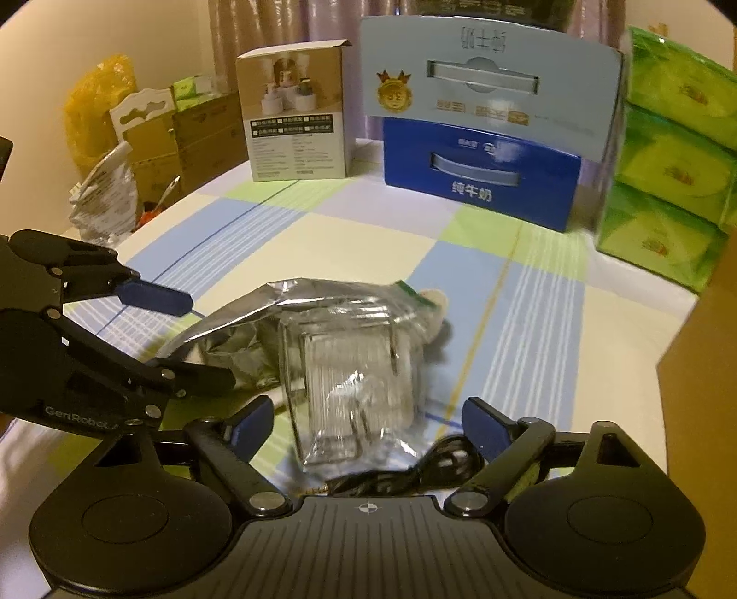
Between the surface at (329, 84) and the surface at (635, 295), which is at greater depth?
I think the surface at (329, 84).

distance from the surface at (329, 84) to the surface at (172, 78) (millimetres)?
Estimated: 1623 mm.

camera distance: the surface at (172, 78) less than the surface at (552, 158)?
No

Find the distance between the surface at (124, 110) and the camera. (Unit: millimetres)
About 894 mm.

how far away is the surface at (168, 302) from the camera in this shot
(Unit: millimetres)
I'd say 201 mm.

